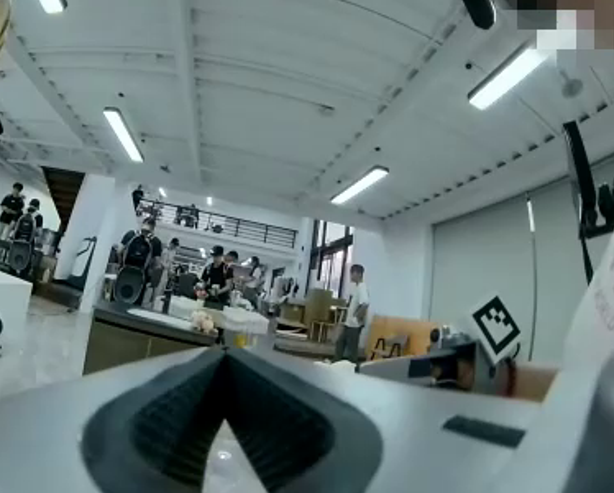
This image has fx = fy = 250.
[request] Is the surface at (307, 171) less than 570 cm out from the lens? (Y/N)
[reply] Y
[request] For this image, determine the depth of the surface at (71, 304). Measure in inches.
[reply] 95.6 in
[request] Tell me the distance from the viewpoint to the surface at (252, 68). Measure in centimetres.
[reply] 163.4 cm
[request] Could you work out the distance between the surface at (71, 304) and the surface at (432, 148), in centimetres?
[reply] 499.0 cm
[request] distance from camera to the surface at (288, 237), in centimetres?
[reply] 451.5 cm
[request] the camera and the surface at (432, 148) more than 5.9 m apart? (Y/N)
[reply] N
